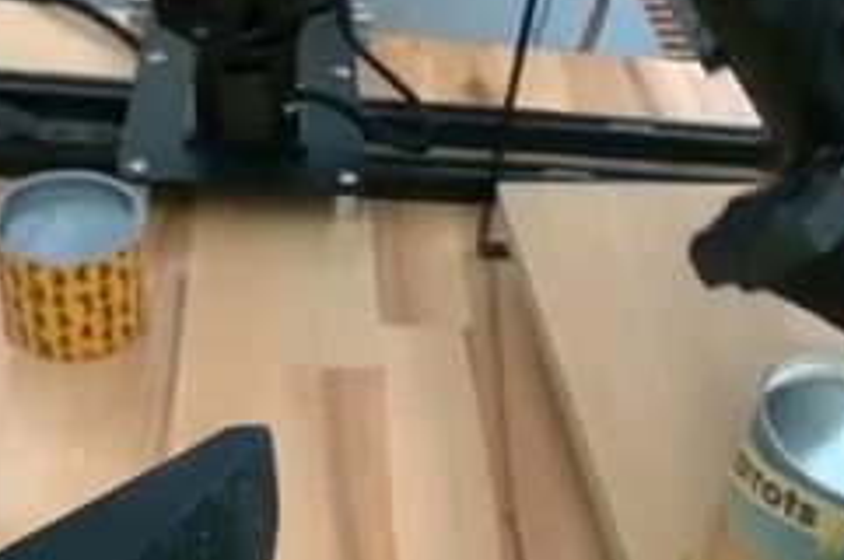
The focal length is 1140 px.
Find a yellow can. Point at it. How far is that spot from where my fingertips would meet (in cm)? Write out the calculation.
Where the fingertips would meet: pixel (661, 466), depth ≈ 10.9 cm
Yellow can: pixel (75, 215), depth ≈ 50.8 cm
Ahead = object depth − fingertip depth = 50.8 − 10.9 = 39.9 cm
Right of the fingertips ≈ -22.5 cm
Down from the fingertips ≈ -4.5 cm
Total distance = √(ahead² + right² + down²) = √(39.9² + (-22.5)² + (-4.5)²) = 46.0 cm
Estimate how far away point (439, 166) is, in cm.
65.4
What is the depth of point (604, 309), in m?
0.535
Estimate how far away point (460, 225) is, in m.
0.637
